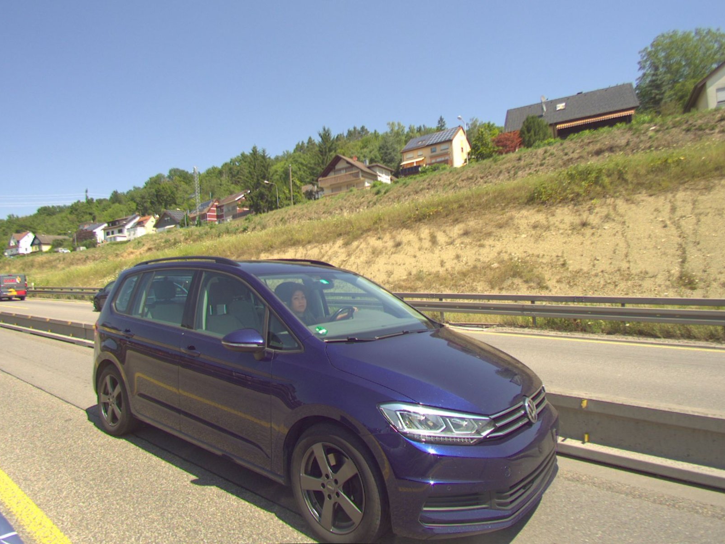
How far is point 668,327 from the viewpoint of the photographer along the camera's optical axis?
34.1ft

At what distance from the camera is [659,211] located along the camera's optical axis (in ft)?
57.2

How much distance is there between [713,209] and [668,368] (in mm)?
12150

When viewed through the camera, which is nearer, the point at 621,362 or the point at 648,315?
the point at 621,362

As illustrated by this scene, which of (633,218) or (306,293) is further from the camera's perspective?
(633,218)

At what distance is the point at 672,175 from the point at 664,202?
1.97m

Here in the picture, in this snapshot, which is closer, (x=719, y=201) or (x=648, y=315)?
(x=648, y=315)

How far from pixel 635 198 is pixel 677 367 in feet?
44.7

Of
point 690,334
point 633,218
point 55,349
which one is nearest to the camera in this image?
point 55,349

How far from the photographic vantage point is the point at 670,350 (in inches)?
361

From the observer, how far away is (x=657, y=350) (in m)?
9.00

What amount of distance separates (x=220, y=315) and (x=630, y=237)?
1639cm

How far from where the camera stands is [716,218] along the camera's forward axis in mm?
15990

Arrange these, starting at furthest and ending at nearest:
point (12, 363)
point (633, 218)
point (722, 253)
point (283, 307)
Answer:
point (633, 218)
point (722, 253)
point (12, 363)
point (283, 307)

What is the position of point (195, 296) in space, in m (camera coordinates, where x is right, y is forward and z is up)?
(-1.28, 3.36, -0.18)

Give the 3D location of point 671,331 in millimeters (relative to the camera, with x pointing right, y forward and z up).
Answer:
(6658, 10346, -1254)

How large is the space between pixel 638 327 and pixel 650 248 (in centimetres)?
649

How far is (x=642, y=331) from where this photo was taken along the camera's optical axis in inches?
422

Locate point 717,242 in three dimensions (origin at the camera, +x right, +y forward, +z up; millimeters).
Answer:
(11024, 15003, 898)

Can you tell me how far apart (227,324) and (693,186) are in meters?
19.2

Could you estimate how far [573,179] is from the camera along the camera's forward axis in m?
21.2

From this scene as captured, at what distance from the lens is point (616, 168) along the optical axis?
20.9m

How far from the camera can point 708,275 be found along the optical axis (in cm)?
1395
